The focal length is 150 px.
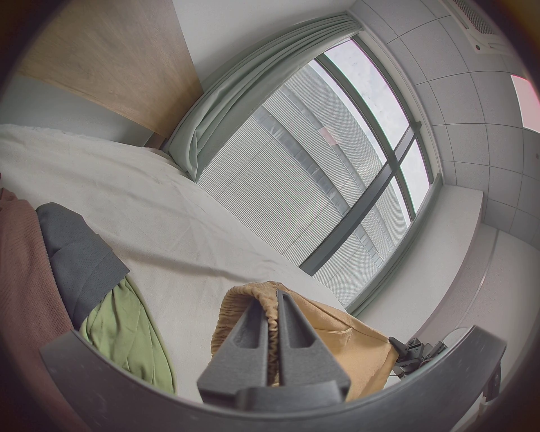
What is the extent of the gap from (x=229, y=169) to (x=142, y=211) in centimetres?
76.9

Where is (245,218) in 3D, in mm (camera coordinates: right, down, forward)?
(-181, 14, 1097)

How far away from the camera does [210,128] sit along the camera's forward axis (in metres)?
0.772

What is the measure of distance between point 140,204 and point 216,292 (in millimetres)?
285

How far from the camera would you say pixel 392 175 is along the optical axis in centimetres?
126.1

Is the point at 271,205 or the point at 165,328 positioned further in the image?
the point at 271,205

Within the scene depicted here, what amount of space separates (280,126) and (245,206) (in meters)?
0.668

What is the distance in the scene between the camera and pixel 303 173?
113.7 cm

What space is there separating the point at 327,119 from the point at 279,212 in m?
0.931

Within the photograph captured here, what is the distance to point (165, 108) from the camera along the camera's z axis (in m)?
0.539

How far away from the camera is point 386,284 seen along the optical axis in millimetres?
1479

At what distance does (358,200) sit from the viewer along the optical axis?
1.361m

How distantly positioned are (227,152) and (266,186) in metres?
0.374

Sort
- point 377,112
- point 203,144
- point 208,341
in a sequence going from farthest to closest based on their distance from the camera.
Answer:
point 377,112
point 203,144
point 208,341

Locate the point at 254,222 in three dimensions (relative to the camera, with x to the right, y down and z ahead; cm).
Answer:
(-11.5, 4.9, 112.7)

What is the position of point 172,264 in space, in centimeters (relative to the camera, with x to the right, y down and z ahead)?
(-19.1, 9.4, 24.5)

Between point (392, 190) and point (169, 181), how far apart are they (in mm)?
2006

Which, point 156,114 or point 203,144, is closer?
point 156,114

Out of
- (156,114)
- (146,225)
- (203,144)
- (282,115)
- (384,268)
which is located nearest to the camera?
(146,225)

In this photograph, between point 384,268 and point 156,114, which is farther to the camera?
point 384,268

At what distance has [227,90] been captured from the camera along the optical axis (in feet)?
2.253

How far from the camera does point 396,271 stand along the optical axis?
4.827 feet

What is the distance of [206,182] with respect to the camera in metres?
0.956
